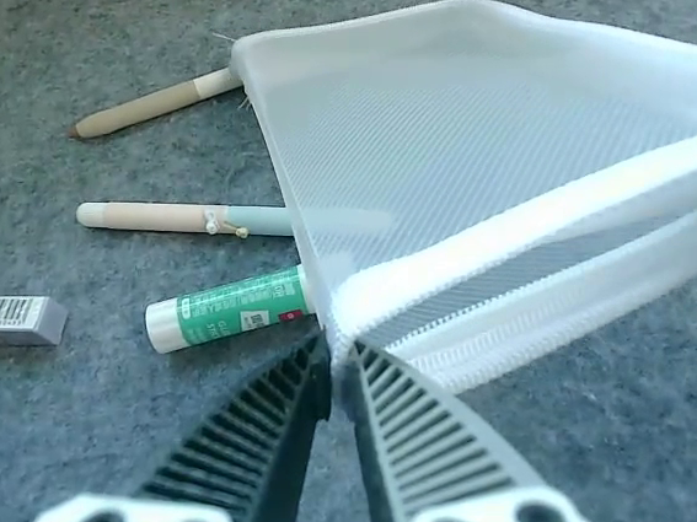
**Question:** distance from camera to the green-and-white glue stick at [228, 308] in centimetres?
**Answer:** Roughly 20.1 centimetres.

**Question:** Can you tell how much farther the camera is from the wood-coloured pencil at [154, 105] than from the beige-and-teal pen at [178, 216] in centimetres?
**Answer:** Roughly 3.8 centimetres.

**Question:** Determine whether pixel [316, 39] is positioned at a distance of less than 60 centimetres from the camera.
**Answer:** Yes.

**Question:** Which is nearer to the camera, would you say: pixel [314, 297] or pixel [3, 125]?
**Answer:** Pixel [314, 297].

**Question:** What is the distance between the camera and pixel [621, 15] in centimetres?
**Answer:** Roughly 29.0 centimetres.

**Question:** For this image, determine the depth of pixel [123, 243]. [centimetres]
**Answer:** Roughly 24.0 centimetres.

